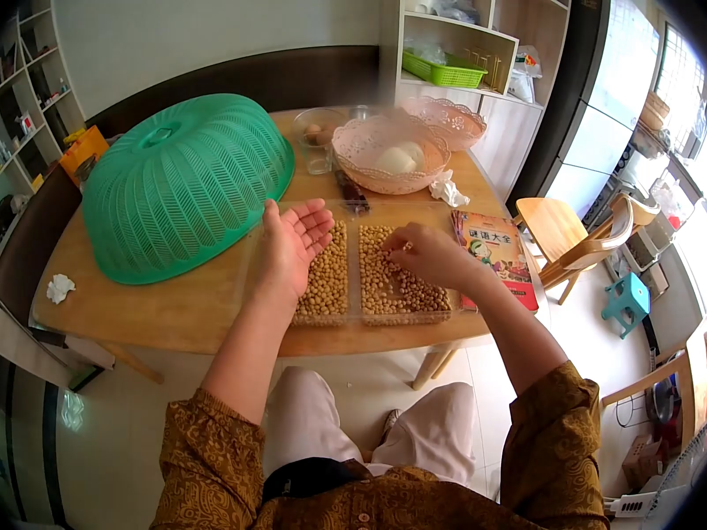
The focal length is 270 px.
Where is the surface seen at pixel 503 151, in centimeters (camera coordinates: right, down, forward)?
(78.9, -59.0, 117.1)

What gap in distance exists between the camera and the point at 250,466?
226 mm

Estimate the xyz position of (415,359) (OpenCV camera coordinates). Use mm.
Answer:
(249, 375, 1014)

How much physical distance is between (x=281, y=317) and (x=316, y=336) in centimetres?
9.2

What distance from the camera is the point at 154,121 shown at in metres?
0.491

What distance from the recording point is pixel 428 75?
2.816 ft

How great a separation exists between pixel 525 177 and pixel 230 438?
1672 mm

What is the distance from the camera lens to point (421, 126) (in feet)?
1.874

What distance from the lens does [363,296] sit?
15.40 inches

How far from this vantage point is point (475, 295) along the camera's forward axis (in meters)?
0.281

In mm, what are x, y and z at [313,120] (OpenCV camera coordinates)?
(-100, -380, 636)

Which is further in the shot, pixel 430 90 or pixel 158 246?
pixel 430 90

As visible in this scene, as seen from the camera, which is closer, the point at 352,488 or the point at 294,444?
the point at 352,488

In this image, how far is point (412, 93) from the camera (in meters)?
0.934

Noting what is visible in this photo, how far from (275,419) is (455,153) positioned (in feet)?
2.586

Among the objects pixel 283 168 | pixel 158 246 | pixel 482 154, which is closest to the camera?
pixel 158 246

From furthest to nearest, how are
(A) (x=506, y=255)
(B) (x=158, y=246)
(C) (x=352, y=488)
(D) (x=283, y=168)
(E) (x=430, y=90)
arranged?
(E) (x=430, y=90), (D) (x=283, y=168), (A) (x=506, y=255), (B) (x=158, y=246), (C) (x=352, y=488)

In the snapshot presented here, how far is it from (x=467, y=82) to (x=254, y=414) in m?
1.255

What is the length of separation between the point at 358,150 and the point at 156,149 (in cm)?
44.9

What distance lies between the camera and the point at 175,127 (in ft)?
1.492

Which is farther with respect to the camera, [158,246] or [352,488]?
[158,246]

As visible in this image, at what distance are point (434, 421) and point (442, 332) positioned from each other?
0.935 ft

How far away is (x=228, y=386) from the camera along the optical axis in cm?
25.1
